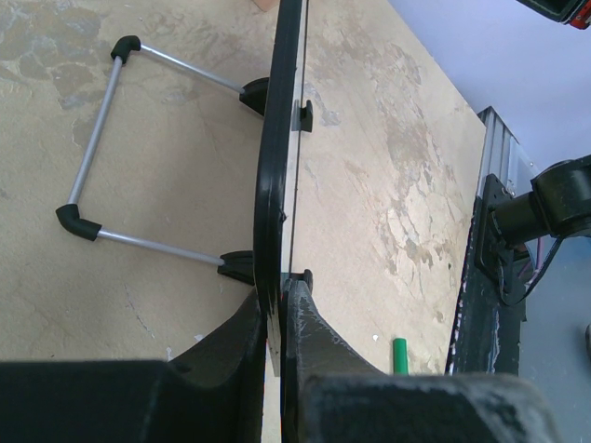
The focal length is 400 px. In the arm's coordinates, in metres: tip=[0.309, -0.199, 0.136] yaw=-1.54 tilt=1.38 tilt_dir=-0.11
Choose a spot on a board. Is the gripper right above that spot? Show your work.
Board: at (275, 136)
Going straight down, the gripper lands at: (167, 347)
Gap right in the picture ≈ -0.044 m (as if seen from straight overhead; perspective puts the point's pixel right of the landing spot)
Gap up in the picture ≈ 0.006 m
Picture right, in the arm's axes = (cos(yaw), sin(yaw)) = (cos(-1.54), sin(-1.54)) = (0.031, -1.000)
Picture up, in the arm's axes = (-sin(yaw), cos(yaw)) = (1.000, 0.031)
Move = gap right · picture right + gap up · picture up = -0.044 · (0.031, -1.000) + 0.006 · (1.000, 0.031) = (0.005, 0.044) m
New position = tip + move = (0.309, -0.199) + (0.005, 0.044) = (0.314, -0.155) m
Length of the move = √(0.005² + 0.044²) = 0.044 m
Lined up (within 0.02 m)? 0.044 ≥ 0.02, so no
